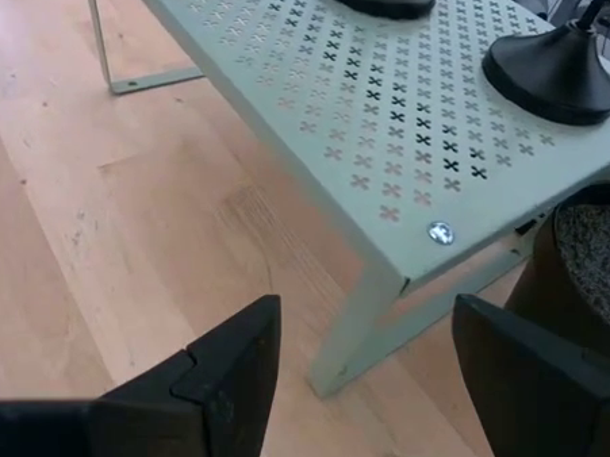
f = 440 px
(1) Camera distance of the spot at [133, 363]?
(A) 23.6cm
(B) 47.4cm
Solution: (A)
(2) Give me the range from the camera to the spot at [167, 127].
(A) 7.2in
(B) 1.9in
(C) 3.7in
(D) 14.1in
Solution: (D)
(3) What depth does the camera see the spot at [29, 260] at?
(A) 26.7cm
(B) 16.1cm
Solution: (A)
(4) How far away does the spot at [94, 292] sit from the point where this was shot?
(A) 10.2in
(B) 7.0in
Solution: (A)
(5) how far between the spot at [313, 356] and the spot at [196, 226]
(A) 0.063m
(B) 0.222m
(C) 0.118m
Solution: (C)
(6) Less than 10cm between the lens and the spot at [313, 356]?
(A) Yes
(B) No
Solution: (B)
